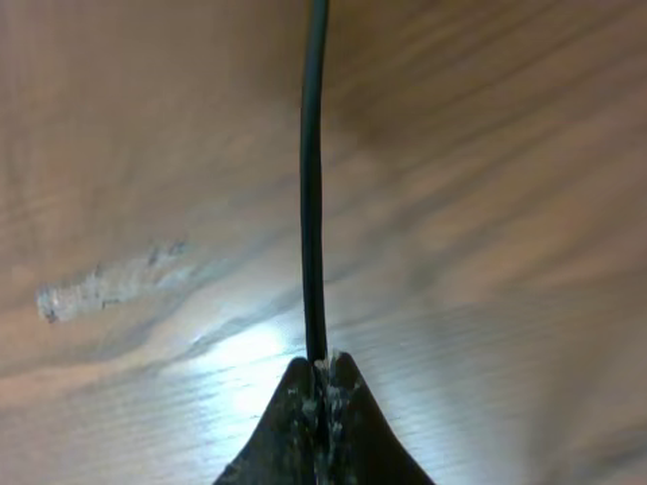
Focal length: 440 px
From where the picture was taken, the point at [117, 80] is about 16.4 centimeters away.
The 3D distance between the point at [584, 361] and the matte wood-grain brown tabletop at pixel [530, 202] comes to 7.1 centimeters.
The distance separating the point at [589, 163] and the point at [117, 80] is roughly 18.0 centimeters.
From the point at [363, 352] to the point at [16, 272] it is 15.3 centimeters.
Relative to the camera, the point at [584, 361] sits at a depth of 18.1 centimeters.
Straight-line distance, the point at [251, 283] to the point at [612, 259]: 14.2 centimeters.
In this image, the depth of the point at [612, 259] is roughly 17.1 centimeters.
